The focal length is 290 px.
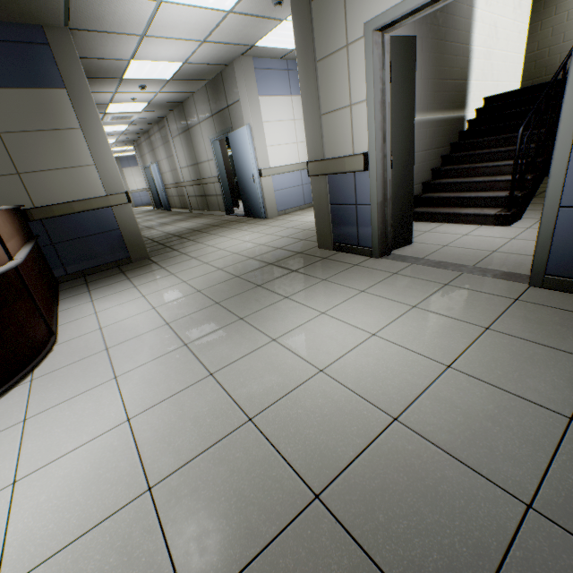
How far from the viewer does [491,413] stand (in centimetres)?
129

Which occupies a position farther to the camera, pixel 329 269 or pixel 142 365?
pixel 329 269

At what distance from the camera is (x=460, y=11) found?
4484 millimetres

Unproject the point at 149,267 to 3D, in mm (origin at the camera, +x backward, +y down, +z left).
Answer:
(-4566, -307, 2190)

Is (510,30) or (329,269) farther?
(510,30)

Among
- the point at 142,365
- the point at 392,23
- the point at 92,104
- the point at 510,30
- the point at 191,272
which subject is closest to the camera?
the point at 142,365

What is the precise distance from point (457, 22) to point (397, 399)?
19.8 ft

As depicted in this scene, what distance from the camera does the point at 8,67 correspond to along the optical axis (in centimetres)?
367

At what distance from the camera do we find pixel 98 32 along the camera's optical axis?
4.12 m

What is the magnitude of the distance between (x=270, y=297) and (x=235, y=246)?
2.40m

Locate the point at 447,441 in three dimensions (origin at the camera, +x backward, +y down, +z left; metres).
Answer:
(-1.20, 0.65, -0.67)

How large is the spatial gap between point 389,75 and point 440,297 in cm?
216

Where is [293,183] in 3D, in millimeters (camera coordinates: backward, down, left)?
(-7293, -2610, -171)

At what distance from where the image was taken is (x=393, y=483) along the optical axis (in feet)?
3.56

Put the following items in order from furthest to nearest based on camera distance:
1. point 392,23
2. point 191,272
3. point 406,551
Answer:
point 191,272, point 392,23, point 406,551

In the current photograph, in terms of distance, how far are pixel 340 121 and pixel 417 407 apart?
9.61 ft

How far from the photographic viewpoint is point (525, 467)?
107 cm

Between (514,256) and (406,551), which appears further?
(514,256)

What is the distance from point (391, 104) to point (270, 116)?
4.41 meters

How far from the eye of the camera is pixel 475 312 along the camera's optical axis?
204 cm

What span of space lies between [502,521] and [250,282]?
2.71 m

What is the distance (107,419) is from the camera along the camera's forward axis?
1.62 meters

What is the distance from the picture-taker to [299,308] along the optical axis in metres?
2.50
